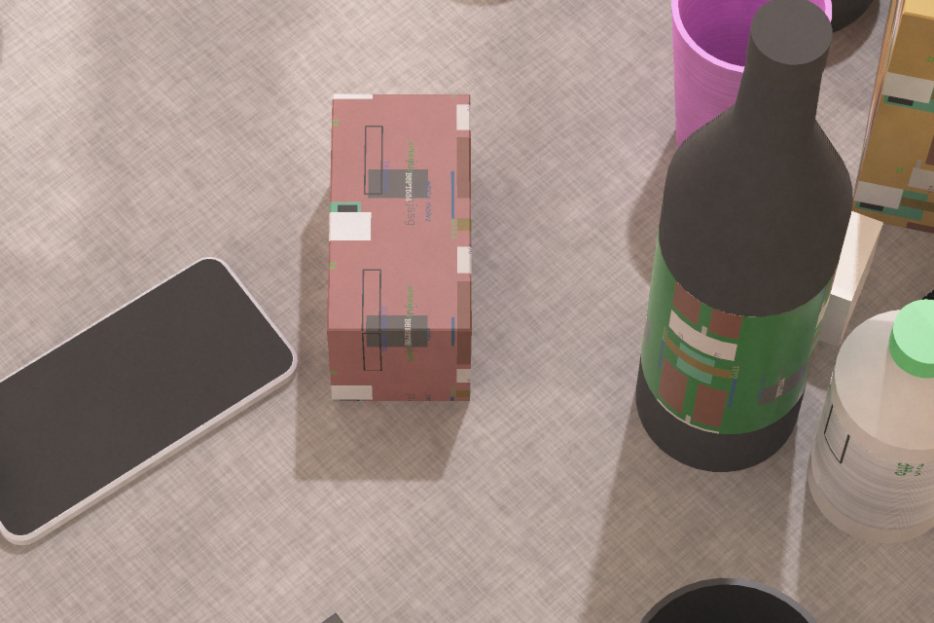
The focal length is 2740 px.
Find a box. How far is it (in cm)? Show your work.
Position in the image: (400, 248)
Opposite edges: (399, 94), (399, 400)
Size in the image = 400 - 94 = 306 px
True size ~ 14.1 cm
Distance from the camera = focal length * true size / size in the image = 2740 * 14.1 / 306 = 126.3 cm
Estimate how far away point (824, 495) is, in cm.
122.8
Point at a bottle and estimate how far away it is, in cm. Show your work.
Position in the image: (746, 257)
Opposite edges: (660, 219), (841, 249)
Size in the image = sqrt((841 - 660)**2 + (249 - 219)**2) = 183 px
True size ~ 7.4 cm
Distance from the camera = focal length * true size / size in the image = 2740 * 7.4 / 183 = 110.8 cm
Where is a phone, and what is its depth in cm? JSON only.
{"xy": [131, 394], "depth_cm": 125.7}
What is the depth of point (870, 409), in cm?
114.8
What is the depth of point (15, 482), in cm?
123.6
